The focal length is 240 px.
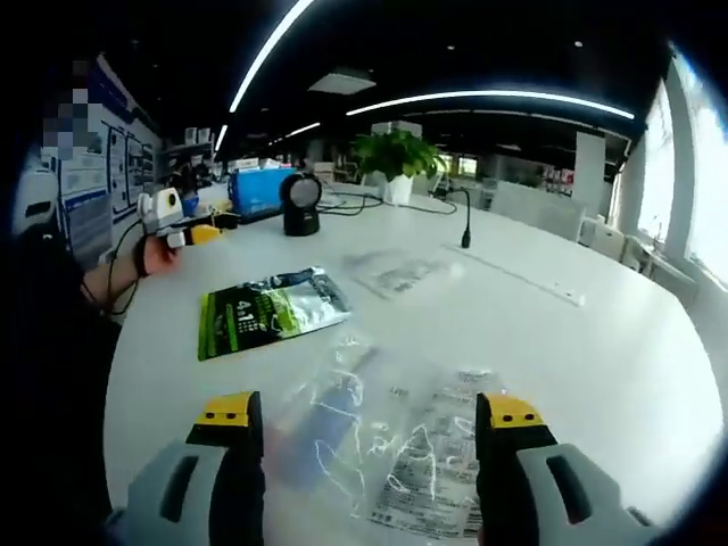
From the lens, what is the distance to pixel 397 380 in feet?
0.567

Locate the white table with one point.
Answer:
[590,342]

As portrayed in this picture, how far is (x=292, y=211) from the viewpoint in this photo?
1.528ft

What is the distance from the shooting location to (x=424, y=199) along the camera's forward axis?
1.081 meters

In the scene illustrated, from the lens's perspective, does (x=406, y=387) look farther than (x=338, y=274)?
No

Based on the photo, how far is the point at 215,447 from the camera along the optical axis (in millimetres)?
51

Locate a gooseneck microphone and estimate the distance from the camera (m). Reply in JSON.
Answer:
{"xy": [465, 240], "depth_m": 0.453}

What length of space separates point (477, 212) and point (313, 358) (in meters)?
0.916

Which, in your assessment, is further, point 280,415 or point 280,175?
point 280,175

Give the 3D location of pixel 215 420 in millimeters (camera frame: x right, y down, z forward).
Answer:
(-62, 53, 64)

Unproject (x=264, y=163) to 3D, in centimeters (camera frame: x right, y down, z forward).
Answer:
(-37.6, -38.8, 66.1)

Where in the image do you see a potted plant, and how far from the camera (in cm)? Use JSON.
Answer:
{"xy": [395, 152], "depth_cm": 78.1}

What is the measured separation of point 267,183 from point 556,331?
0.836 m

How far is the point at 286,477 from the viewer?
3.78 inches

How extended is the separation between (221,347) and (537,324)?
13.29 inches

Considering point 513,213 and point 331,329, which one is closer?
point 331,329

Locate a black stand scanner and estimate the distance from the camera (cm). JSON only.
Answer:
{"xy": [299, 203], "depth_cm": 46.0}

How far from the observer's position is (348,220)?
62.5cm

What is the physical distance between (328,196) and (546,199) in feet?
3.174

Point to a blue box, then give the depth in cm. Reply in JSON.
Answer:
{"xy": [261, 188], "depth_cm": 68.3}

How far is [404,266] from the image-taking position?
13.95 inches

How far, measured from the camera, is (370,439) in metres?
0.126
